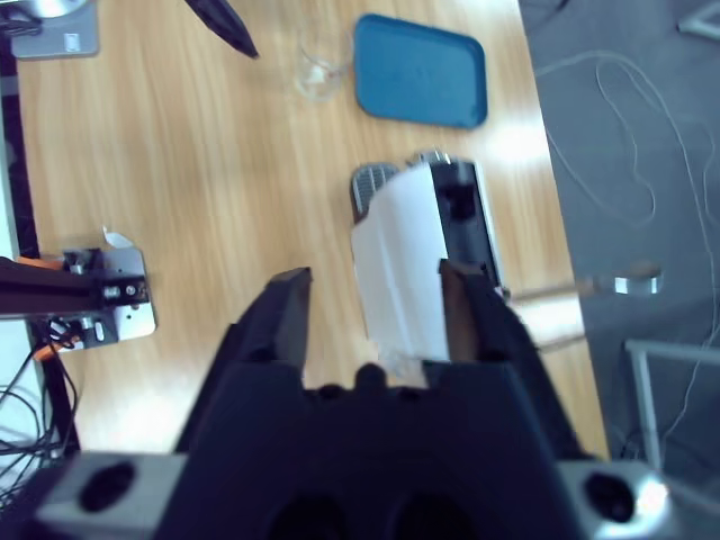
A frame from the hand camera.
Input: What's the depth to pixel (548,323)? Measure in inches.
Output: 23.9 inches
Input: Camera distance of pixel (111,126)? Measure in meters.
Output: 0.417 meters
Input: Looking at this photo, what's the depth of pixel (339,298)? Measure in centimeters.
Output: 49.5 centimeters
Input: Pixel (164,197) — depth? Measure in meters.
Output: 0.432 meters
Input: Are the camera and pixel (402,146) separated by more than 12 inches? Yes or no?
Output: yes
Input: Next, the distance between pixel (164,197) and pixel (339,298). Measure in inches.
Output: 10.4 inches
